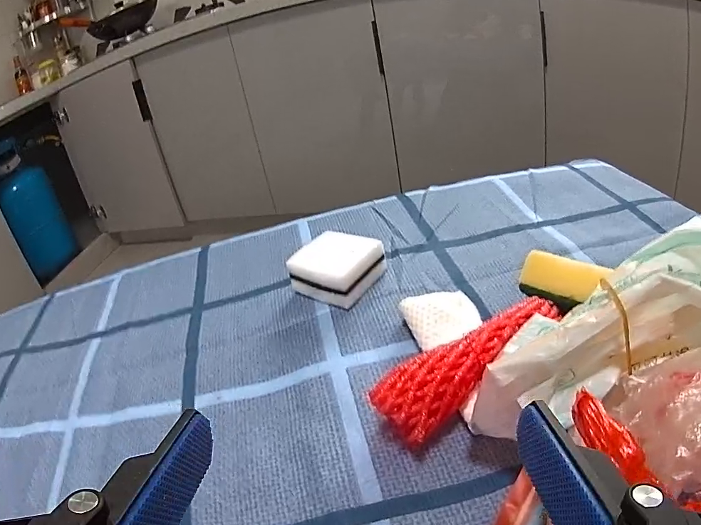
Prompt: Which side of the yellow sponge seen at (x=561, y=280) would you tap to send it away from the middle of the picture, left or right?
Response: left

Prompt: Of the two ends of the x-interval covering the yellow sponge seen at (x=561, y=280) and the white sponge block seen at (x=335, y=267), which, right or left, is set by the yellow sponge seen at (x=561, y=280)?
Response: right

